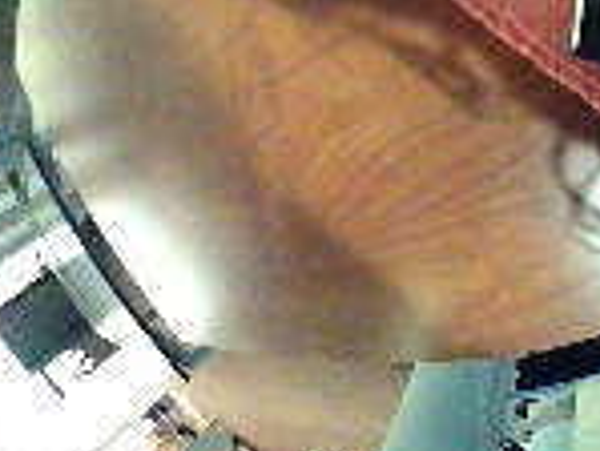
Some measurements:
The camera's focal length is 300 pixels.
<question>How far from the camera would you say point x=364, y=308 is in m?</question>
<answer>Roughly 0.2 m.</answer>
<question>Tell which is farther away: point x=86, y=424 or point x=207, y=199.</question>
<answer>Point x=86, y=424.</answer>
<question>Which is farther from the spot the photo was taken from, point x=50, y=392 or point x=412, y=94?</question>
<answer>Point x=50, y=392.</answer>
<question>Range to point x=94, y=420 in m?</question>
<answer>Roughly 5.2 m.</answer>
